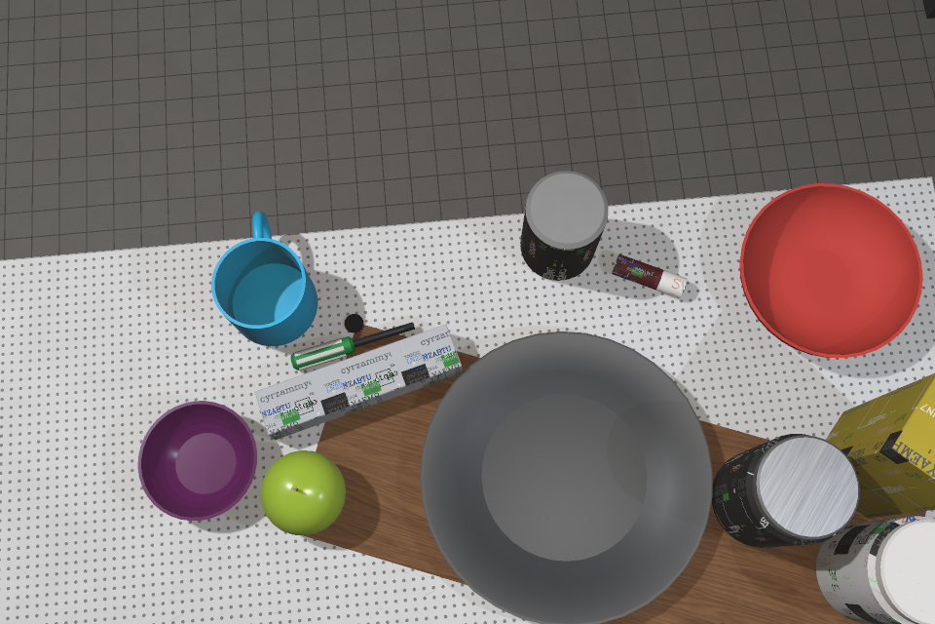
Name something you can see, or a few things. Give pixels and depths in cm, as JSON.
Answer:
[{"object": "bowl", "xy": [197, 460], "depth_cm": 96.0}, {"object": "can", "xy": [563, 224], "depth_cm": 90.4}]

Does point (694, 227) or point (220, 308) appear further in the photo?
point (694, 227)

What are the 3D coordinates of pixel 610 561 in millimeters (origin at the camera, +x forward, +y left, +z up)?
(933, -130, -227)

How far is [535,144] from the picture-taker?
1924 millimetres

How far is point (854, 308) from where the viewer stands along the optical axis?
99.3 centimetres

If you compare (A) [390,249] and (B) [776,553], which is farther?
(A) [390,249]

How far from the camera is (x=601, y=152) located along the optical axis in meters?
1.92

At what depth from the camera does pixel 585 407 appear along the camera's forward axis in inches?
38.21

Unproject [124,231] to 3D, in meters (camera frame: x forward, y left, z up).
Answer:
(1.886, 0.634, 0.148)

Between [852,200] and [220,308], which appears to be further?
[852,200]

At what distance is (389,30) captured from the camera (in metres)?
1.98

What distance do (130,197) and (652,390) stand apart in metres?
1.27

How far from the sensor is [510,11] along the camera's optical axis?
78.46 inches

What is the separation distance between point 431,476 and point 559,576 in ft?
0.48

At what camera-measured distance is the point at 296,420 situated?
36.80 inches

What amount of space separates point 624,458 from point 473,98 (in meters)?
1.14

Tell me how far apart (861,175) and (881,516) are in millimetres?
1144

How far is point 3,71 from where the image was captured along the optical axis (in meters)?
1.97
